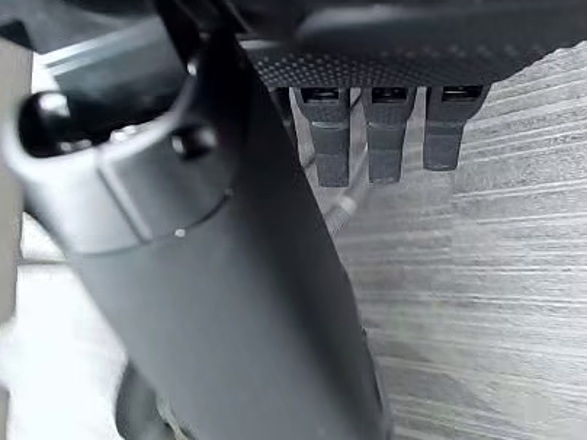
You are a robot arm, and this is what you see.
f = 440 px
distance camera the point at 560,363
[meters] That's 0.573 meters.
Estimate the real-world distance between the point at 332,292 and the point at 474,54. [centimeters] Roughly 4.4 centimeters.
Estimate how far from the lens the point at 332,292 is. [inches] It's roughly 2.9 inches from the lens.
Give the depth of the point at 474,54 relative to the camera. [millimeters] 63 millimeters, roughly.
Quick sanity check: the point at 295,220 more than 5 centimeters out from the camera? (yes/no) yes
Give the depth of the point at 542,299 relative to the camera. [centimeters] I'd say 59.3 centimeters.
